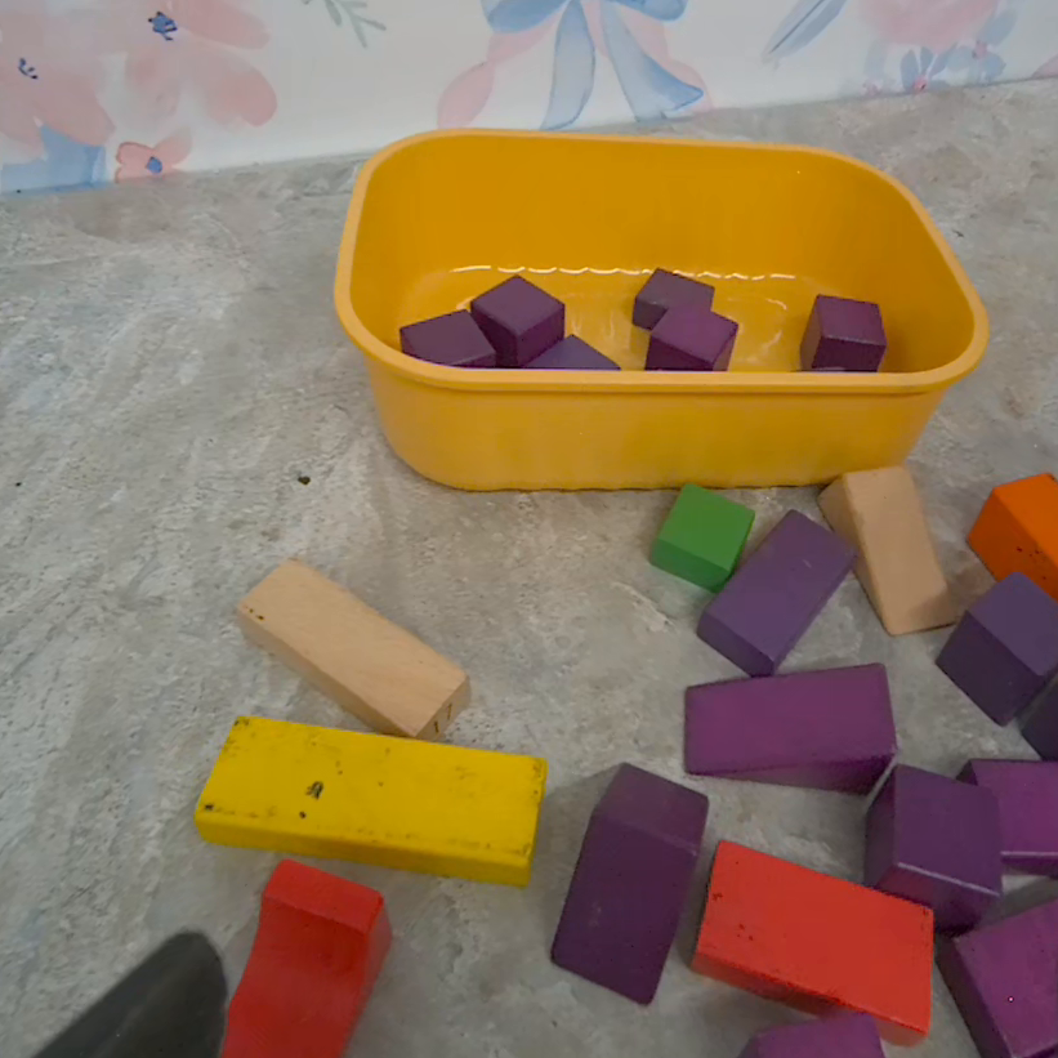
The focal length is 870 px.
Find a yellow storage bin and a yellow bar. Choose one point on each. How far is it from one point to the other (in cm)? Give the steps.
Yellow storage bin: pixel (477, 209), depth ~ 40.0 cm
Yellow bar: pixel (340, 794), depth ~ 23.5 cm
Gap in the image plane ~ 19.5 cm
Depth gap = 40.0 - 23.5 = 16.5 cm
Total distance = sqrt(gap in the image plane**2 + depth gap**2) = sqrt(19.5**2 + 16.5**2) = 25.5 cm
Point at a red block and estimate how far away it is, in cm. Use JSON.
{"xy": [297, 998], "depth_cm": 20.3}
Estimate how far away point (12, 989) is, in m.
0.211
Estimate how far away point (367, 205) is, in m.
0.340
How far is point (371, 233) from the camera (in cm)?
34.2
